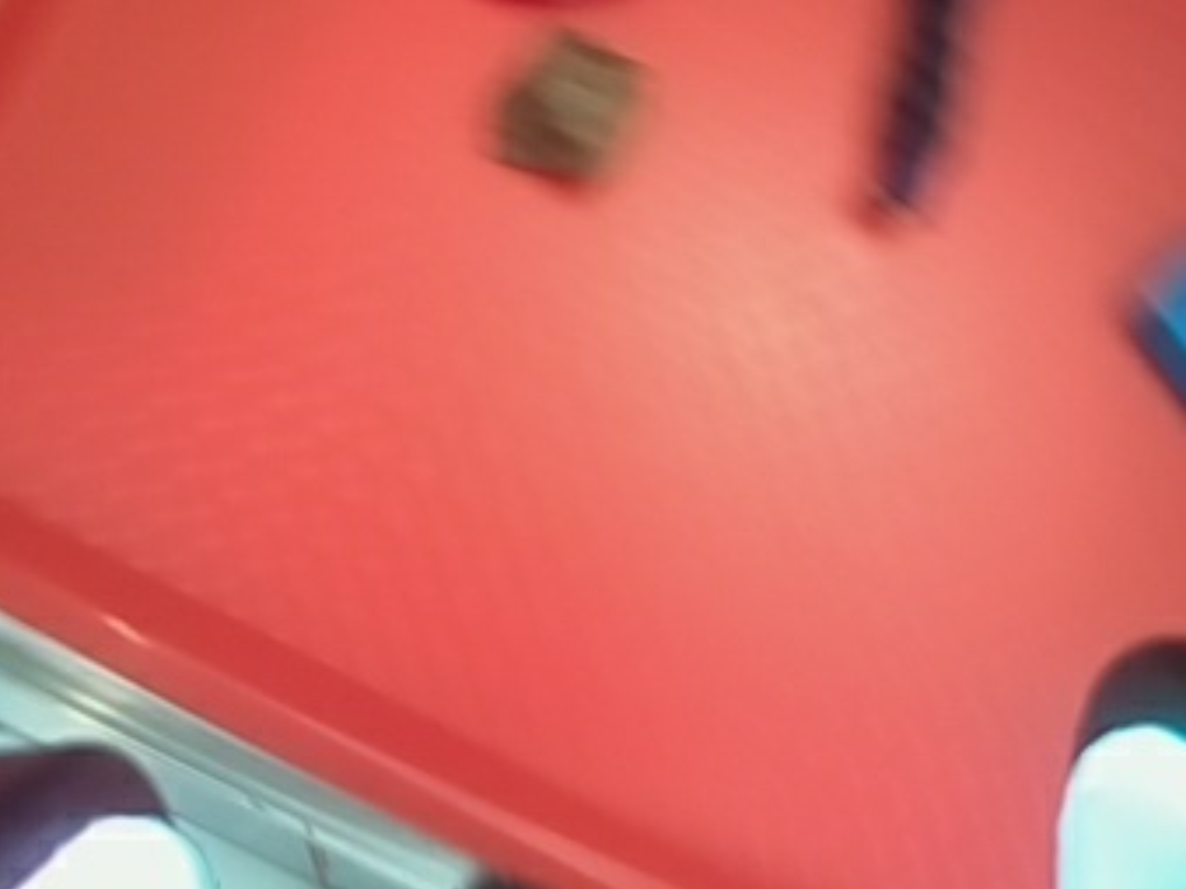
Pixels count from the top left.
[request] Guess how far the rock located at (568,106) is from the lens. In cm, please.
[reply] 25.4cm
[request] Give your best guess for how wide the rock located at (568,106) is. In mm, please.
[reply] 28mm
